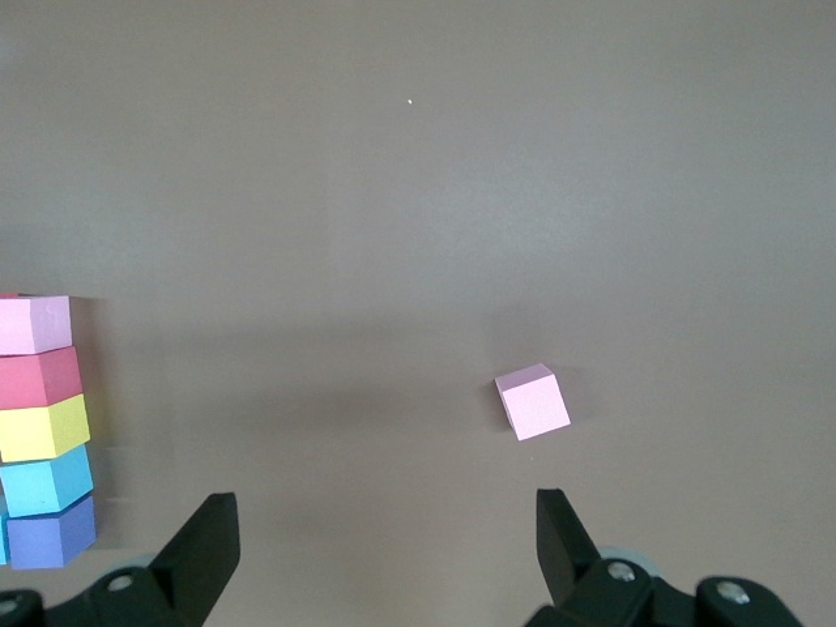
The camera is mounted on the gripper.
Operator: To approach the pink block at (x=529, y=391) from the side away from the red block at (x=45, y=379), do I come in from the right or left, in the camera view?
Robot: Right.
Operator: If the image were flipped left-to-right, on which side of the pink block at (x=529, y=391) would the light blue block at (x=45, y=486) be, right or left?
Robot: Right.
